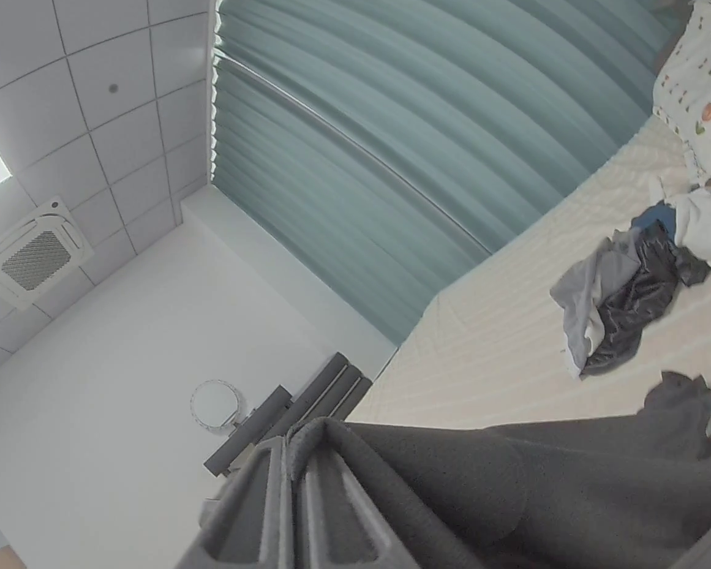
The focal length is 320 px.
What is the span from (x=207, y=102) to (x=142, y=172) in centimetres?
89.1

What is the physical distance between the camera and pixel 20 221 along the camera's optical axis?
1467mm

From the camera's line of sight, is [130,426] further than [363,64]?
Yes

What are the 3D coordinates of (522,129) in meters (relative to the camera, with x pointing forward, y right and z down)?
(1.473, 0.875, -0.763)

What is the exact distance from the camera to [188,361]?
2876mm

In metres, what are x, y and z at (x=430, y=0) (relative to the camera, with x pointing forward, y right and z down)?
(1.234, 0.437, -1.357)

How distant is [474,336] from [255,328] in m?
2.60

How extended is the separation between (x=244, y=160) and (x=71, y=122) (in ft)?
5.25

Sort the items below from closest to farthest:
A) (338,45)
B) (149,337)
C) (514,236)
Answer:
(338,45)
(514,236)
(149,337)

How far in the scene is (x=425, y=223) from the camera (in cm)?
220.9

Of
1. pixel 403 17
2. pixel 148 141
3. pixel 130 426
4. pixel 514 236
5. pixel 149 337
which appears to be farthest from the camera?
pixel 149 337

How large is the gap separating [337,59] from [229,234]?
2.18 metres

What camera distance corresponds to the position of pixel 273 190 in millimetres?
2879

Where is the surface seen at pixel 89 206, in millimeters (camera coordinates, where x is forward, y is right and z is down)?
(2021, -2205, -663)

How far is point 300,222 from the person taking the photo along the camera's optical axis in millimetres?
2978

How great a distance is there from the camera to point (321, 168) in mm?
2381

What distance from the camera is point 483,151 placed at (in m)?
1.67

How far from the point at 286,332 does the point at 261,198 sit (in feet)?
4.74

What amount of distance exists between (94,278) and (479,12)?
3849 millimetres

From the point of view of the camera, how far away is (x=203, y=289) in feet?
10.52

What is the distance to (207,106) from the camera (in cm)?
247.2

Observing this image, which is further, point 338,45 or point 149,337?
point 149,337

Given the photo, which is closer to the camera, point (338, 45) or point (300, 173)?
point (338, 45)
